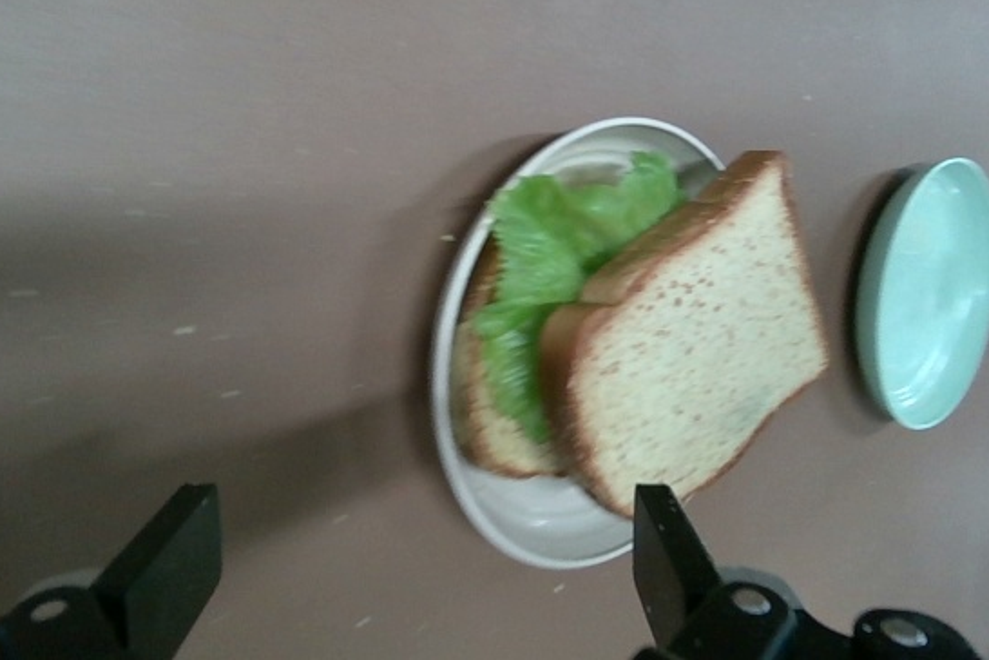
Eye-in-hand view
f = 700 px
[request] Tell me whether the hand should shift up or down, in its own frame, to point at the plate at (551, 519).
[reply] In the gripper's own frame, pointing straight at the plate at (551, 519) requires the gripper to move down.
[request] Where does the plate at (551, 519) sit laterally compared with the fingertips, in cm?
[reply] That's 4.5 cm to the right.
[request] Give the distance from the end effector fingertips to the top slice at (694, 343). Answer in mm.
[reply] Around 153 mm to the top slice at (694, 343).
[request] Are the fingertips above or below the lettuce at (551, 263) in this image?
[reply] The fingertips appear below the lettuce at (551, 263) in the image.
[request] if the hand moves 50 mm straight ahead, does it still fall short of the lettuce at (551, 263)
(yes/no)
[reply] Yes.
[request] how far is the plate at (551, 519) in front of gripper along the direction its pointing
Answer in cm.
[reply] That'd be 14.5 cm.
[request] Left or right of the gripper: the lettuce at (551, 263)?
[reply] Pretty sure it's right.
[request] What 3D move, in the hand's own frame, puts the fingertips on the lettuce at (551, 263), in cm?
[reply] Go 4.0 cm to the right, 4.1 cm up and 10.6 cm forward.
